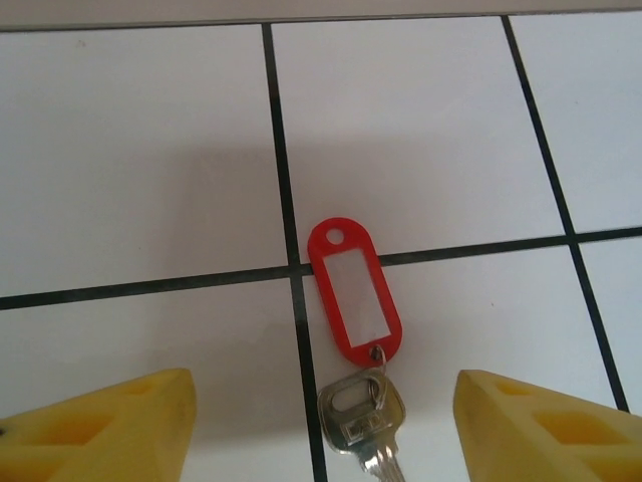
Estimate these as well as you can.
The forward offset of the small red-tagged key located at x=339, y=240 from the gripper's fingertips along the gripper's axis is 2.0 inches.
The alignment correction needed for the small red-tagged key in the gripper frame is 0.2 inches right and 0.6 inches up.
